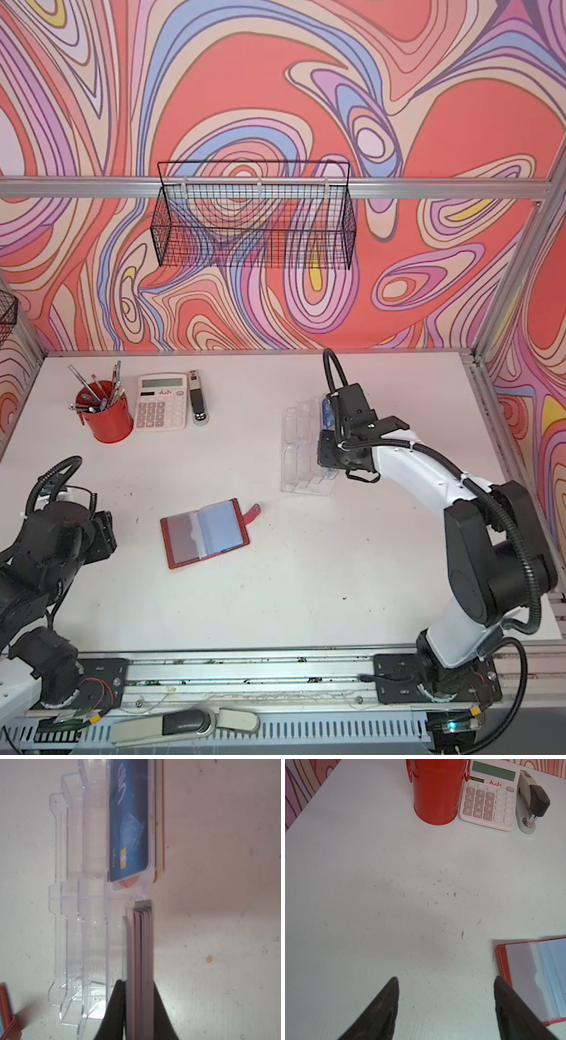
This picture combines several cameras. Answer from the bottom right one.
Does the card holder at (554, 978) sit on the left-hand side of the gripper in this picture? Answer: no
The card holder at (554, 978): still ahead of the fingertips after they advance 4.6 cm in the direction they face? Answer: yes
